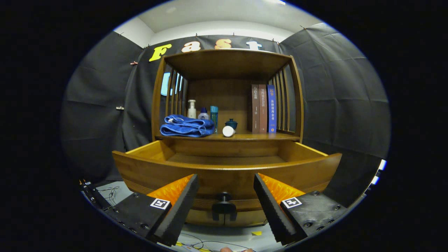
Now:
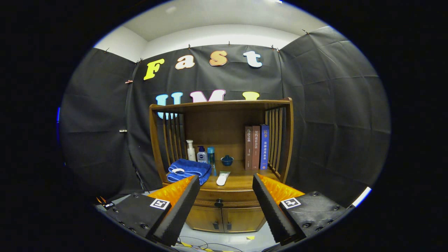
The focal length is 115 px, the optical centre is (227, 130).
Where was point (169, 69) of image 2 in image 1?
[176, 52]
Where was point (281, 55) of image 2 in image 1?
[281, 47]
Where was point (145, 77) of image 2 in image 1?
[150, 59]
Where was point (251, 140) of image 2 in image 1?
[258, 97]
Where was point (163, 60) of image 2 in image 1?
[170, 45]
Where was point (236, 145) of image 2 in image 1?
[240, 112]
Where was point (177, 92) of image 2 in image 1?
hidden
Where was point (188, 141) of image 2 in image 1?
[190, 101]
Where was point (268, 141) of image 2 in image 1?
[276, 102]
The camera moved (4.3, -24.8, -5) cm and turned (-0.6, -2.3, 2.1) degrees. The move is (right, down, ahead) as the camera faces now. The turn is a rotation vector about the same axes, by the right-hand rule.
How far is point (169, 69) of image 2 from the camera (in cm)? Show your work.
In image 1: (176, 52)
Lens distortion: too large to triangulate
Estimated depth ≈ 97.4 cm
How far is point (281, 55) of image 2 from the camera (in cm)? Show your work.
In image 1: (281, 47)
Lens distortion: too large to triangulate
Estimated depth ≈ 95.0 cm
